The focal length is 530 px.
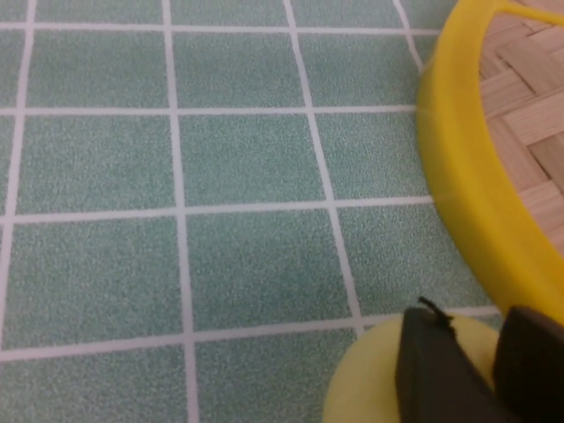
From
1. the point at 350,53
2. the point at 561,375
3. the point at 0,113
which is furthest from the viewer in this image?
the point at 350,53

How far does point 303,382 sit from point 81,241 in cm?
7.2

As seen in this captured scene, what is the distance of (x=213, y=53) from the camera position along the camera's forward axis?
195mm

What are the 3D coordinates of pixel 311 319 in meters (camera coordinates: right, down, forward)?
(0.008, 0.030, 0.148)

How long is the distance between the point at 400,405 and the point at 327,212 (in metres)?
0.070

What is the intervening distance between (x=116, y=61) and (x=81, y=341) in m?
0.100

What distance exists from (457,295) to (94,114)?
12.7cm

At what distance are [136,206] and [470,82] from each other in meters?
0.116

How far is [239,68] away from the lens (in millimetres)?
193

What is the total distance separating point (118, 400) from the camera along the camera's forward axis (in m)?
0.128

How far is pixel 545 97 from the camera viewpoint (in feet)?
0.601

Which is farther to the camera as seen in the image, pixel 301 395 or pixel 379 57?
pixel 379 57

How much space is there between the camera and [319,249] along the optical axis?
16.0 cm

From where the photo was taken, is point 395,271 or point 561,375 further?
point 395,271

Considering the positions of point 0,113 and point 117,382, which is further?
point 0,113

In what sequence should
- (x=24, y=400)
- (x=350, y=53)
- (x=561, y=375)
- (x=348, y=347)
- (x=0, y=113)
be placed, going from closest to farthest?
(x=561, y=375) → (x=24, y=400) → (x=348, y=347) → (x=0, y=113) → (x=350, y=53)

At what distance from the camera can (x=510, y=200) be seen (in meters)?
0.157

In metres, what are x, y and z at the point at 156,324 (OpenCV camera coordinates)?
(-0.033, 0.030, 0.139)

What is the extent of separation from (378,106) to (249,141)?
51mm

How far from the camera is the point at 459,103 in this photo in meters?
0.177

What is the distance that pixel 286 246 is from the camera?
0.520 feet

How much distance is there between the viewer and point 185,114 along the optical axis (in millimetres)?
178

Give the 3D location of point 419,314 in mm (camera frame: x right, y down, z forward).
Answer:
(29, 21, 112)
